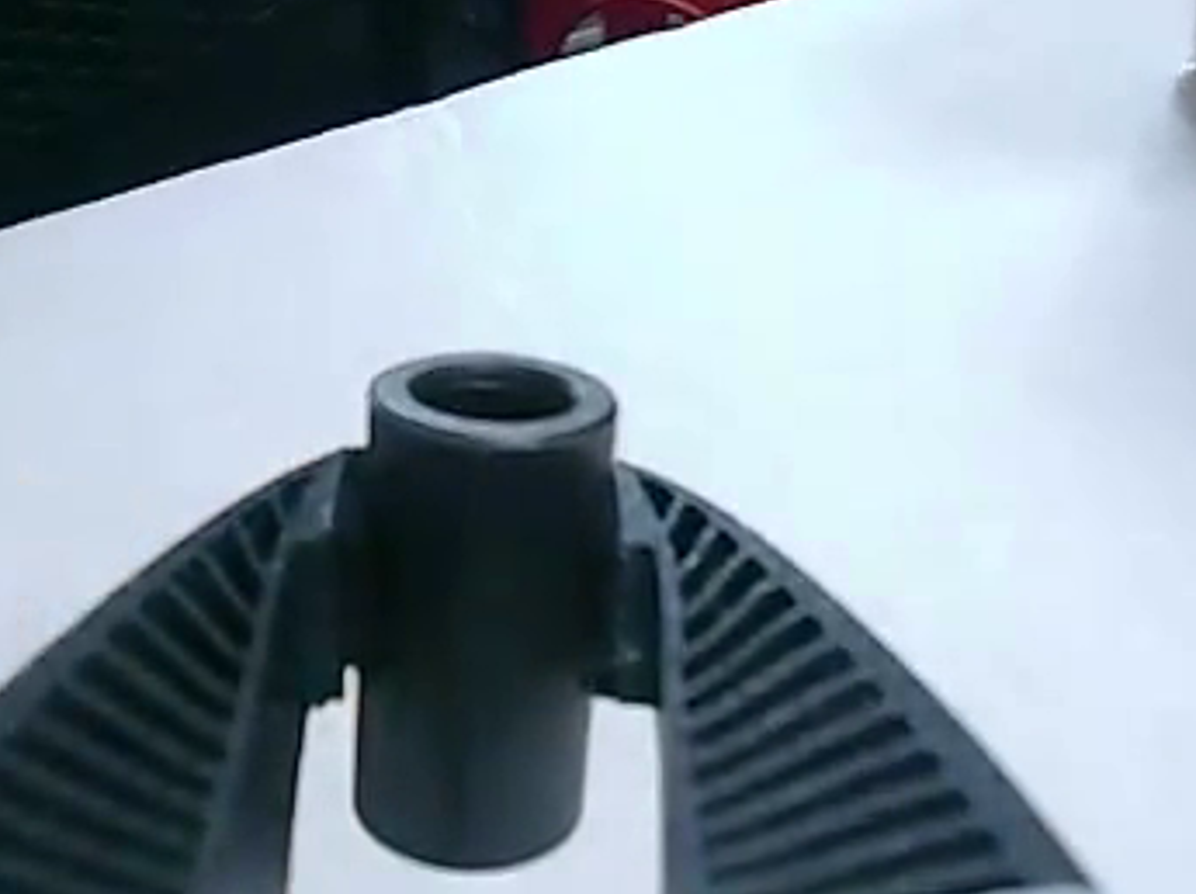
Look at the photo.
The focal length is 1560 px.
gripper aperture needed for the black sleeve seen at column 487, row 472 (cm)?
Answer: The width of the black sleeve seen at column 487, row 472 is 2.1 centimetres.
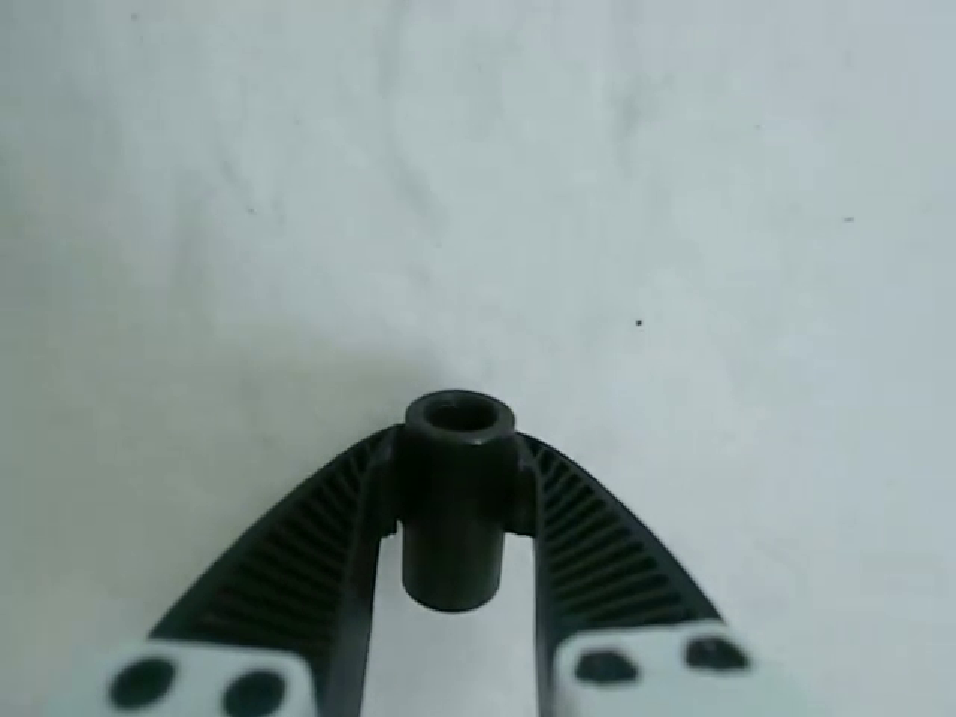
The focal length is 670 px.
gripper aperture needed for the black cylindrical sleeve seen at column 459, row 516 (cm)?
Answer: The width of the black cylindrical sleeve seen at column 459, row 516 is 2.0 centimetres.
